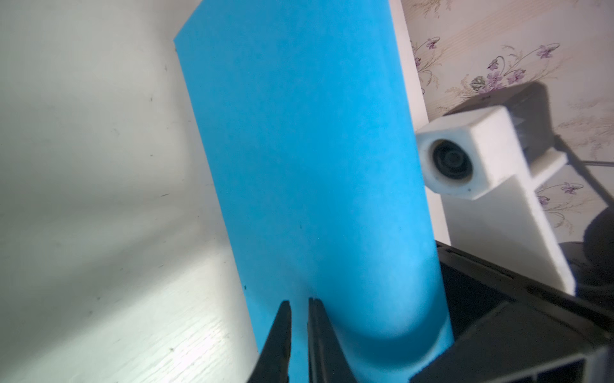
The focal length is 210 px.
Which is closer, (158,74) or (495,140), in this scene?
(495,140)

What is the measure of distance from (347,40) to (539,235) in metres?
0.10

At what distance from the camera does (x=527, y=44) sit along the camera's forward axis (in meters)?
0.38

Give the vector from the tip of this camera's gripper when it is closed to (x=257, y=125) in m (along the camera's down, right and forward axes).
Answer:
(-0.078, -0.021, 0.004)

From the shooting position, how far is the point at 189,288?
137mm

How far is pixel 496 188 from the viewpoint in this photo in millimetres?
90

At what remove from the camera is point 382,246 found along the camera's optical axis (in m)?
0.08

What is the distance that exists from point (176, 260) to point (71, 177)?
6.5 cm

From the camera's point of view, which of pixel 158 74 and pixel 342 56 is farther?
pixel 158 74

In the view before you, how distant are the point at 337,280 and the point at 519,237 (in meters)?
0.08

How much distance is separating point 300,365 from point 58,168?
0.15m

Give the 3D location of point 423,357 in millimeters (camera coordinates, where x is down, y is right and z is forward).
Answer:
(62, 47, 85)

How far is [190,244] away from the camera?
140 millimetres

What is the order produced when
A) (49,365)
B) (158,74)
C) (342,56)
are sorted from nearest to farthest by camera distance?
(342,56) → (49,365) → (158,74)

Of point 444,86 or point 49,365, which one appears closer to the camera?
point 49,365

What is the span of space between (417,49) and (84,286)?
0.63m

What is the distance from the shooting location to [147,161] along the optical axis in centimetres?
12.8

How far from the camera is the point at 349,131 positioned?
0.07 metres

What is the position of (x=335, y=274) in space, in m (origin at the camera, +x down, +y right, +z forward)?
(0.032, 0.013, 0.086)

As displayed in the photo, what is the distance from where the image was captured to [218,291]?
148 millimetres

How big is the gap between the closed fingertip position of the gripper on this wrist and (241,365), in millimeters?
100

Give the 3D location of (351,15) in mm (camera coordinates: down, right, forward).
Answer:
(-53, 16, 71)

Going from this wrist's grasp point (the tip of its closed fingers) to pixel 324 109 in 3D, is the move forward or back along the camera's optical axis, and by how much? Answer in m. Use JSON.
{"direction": "back", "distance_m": 0.019}

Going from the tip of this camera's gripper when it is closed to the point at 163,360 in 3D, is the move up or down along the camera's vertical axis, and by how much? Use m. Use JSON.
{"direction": "down", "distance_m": 0.043}

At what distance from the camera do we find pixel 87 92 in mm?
112

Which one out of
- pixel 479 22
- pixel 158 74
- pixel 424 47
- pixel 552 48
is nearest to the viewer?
pixel 158 74

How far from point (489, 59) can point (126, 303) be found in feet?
2.03
